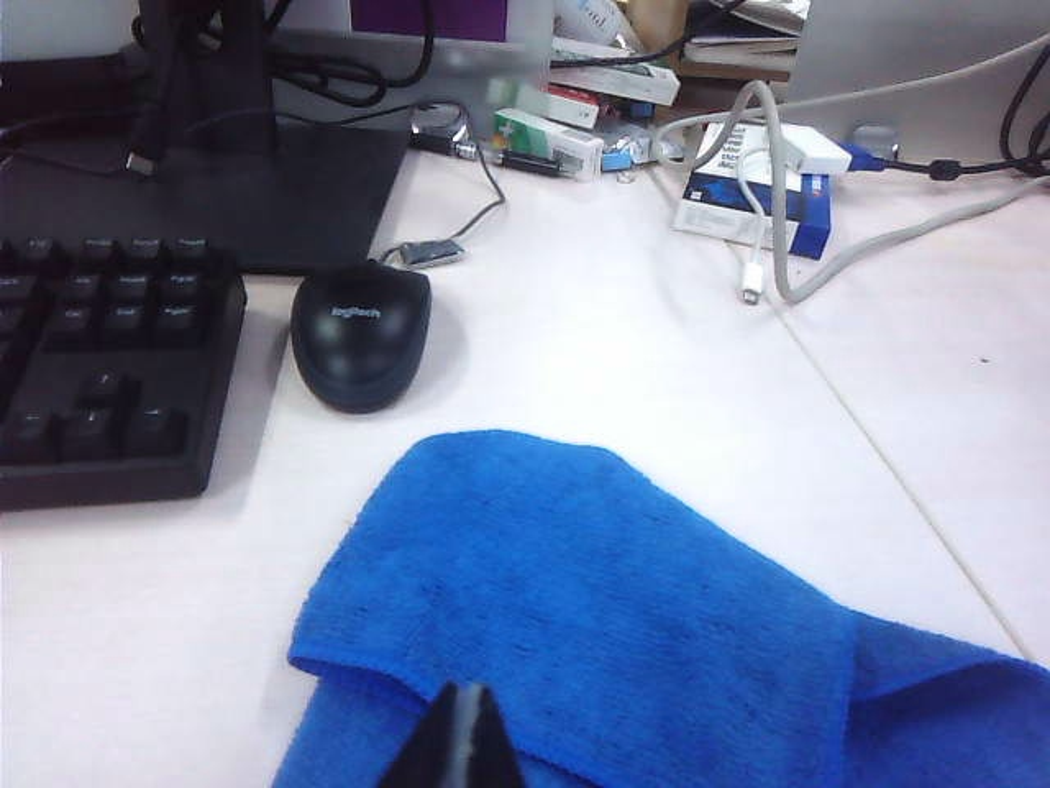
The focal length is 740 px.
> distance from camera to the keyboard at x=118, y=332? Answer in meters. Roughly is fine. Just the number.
0.30
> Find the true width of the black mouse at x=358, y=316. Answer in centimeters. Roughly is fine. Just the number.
6
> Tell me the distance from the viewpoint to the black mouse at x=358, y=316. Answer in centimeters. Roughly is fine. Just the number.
32
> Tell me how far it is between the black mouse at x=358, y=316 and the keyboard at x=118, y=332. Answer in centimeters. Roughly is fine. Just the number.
9
